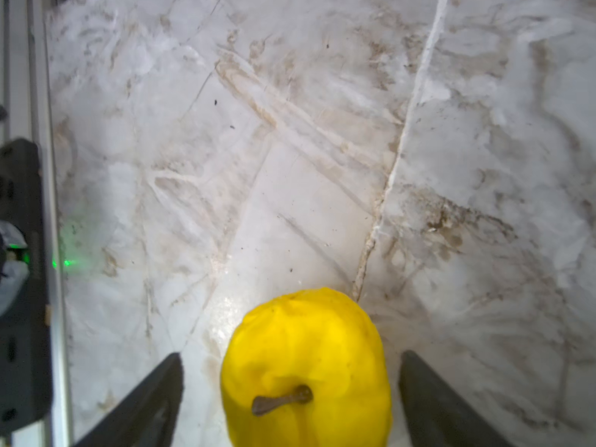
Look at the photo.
What's the range from the camera to the spot at <86, 239> in centimeters?
Answer:
18.0
How far does the camera sit from the yellow fruit at pixel <308, 349> in centimeters?
Answer:
8.2
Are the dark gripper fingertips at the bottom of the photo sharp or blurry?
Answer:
blurry
How far is the spot at <86, 239> from the yellow fruit at pixel <308, 349> in centimeters?
Answer:
18.6
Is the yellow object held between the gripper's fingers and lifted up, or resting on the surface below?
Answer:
resting on the surface
Depth of the spot at <487, 259> from the viewer in centimeters?
Answer:
13.5
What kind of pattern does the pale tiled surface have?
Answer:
marble-like veining with brownish stains
